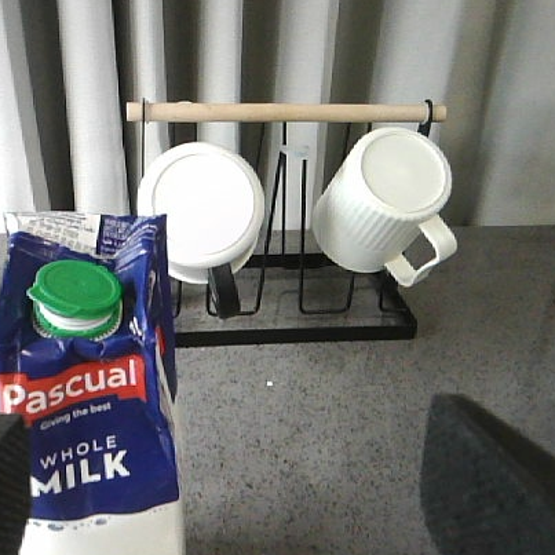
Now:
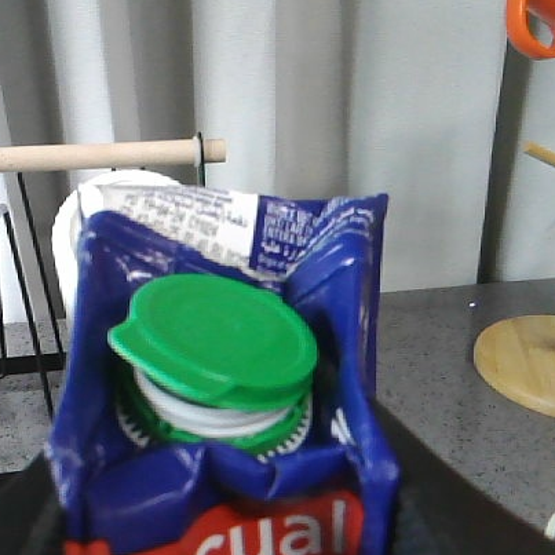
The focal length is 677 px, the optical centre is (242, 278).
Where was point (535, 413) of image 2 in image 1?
out of view
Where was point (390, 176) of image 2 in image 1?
[519, 134]
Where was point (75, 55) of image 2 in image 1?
[303, 28]
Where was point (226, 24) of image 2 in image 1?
[421, 9]
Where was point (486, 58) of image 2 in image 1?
out of view
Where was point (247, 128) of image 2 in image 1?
[422, 91]
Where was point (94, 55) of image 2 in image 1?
[318, 28]
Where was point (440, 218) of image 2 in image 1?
[554, 169]
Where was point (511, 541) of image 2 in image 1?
on the gripper
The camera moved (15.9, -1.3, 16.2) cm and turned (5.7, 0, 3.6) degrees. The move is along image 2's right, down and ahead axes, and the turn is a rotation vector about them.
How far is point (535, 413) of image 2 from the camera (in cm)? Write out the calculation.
Match in image 1: out of view, so can't triangulate
Depth by eye ≈ 43.6 cm
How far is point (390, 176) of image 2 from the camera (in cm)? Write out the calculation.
Match in image 1: (519, 134)
Lens distortion: small
Without the rotation = (519, 134) rotated by (-5.7, 0, -3.6) degrees = (507, 186)
Disparity in x = 507 − 390 = 117 px
Pixels from centre = 507 − 242 = 265 px
Depth = (focal length × move right − pixels from centre × move ahead) ÷ disparity = (677 × 15.9 − 265 × 16.2) ÷ 117 = (10764.3 − 4293) ÷ 117 = 6471.3 ÷ 117 = 55.3 cm
